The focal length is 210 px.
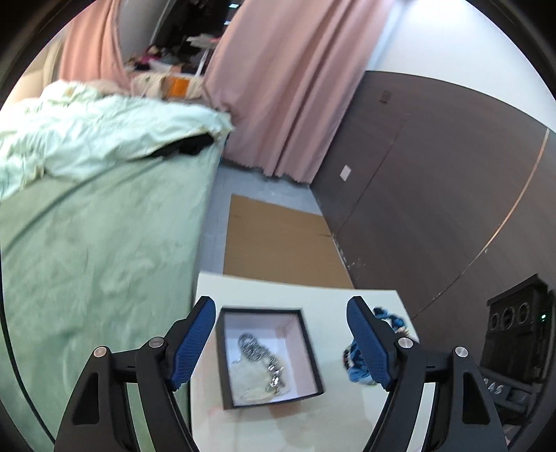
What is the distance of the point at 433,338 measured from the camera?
582mm

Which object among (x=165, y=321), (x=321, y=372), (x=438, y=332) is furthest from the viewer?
(x=438, y=332)

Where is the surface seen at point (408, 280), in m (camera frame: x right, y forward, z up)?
(0.541, 0.776, -0.164)

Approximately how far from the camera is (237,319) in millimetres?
249

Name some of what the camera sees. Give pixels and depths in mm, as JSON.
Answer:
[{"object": "bed", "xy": [97, 226], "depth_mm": 287}, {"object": "dark panelled wall", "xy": [434, 174], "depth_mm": 702}]

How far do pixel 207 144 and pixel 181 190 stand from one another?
303 millimetres

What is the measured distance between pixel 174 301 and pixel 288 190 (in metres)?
1.499

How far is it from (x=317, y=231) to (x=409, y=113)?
931 millimetres

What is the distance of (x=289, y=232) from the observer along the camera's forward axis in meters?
1.257

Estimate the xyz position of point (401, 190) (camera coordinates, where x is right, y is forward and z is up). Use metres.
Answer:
(0.580, 0.884, 0.248)

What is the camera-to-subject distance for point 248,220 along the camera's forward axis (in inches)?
47.49

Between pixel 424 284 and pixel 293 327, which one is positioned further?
pixel 424 284

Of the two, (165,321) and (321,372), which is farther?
(321,372)

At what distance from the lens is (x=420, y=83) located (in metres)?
0.721

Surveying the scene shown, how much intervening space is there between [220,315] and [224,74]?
1423 millimetres

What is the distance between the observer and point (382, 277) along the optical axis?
3.025 ft

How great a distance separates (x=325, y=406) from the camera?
0.733 ft

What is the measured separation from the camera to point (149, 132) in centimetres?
48.7
